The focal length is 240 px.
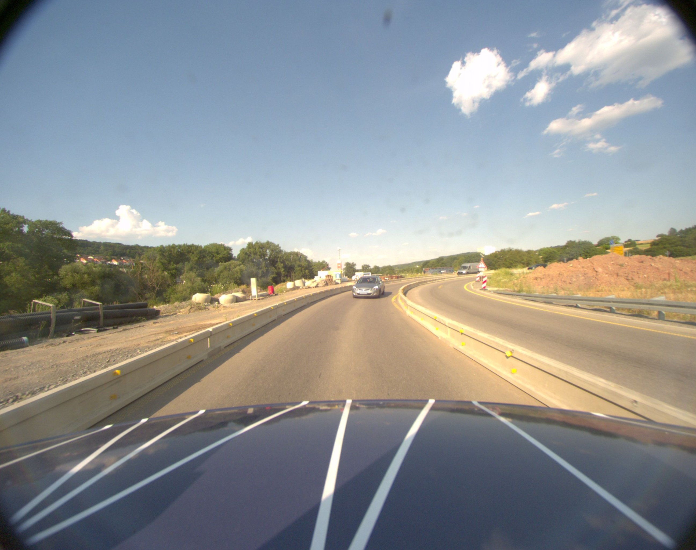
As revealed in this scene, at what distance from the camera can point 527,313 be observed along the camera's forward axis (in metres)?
9.93

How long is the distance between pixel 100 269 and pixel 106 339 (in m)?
95.4

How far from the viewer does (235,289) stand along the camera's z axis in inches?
902

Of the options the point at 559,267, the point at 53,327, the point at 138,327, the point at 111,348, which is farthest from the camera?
the point at 559,267

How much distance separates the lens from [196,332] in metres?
10.0

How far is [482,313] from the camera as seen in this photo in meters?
10.0

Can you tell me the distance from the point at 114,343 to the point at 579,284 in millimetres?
29270

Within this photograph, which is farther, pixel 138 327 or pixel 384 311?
pixel 138 327

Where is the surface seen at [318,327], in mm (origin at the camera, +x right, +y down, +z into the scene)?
(-1005, 1589, 7855)

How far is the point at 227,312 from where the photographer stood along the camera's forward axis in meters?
15.0

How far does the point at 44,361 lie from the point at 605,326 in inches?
636

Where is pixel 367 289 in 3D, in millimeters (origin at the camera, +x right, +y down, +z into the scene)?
(1201, 740, 16089)

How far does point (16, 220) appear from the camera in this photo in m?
67.0

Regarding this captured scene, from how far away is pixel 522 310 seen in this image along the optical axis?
10.6 m

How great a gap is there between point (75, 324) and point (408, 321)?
14.2 m

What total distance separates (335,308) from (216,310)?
9059 millimetres

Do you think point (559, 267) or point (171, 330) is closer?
point (171, 330)

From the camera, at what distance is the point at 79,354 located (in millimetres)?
7246

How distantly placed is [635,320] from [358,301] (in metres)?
11.1

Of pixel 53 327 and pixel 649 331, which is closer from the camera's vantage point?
pixel 649 331

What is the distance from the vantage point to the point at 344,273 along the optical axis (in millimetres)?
61568

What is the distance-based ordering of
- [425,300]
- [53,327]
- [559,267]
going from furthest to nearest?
1. [559,267]
2. [425,300]
3. [53,327]

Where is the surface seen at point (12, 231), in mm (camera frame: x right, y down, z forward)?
(-92873, -12755, 67363)
